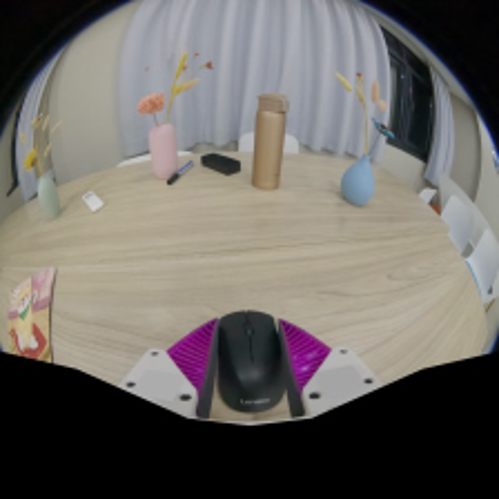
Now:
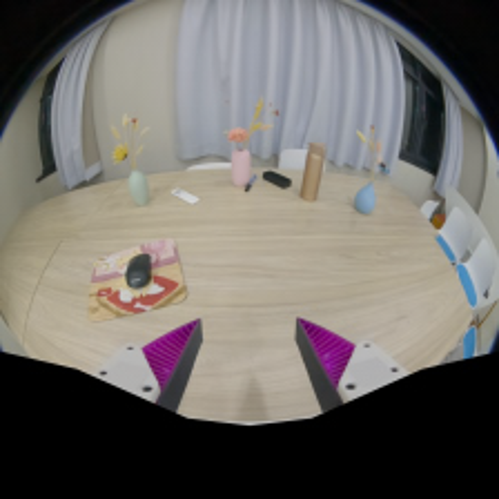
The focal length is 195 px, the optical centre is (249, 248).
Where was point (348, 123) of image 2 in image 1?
[325, 100]
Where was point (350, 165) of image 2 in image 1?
[330, 150]
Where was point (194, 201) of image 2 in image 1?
[97, 207]
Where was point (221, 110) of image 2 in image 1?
[168, 94]
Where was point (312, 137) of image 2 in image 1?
hidden
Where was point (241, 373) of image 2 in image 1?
out of view
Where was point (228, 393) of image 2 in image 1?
out of view
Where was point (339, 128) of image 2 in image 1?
[314, 106]
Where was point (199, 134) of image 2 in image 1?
[143, 126]
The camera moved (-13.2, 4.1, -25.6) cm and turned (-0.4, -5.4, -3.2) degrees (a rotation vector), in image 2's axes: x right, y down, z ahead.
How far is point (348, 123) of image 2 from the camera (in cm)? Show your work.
Match in image 1: (325, 100)
Lens distortion: too large to triangulate
Depth by eye ~ 98.7 cm
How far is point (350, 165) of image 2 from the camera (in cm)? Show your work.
Match in image 1: (330, 150)
Lens distortion: too large to triangulate
Depth by eye ~ 127.3 cm
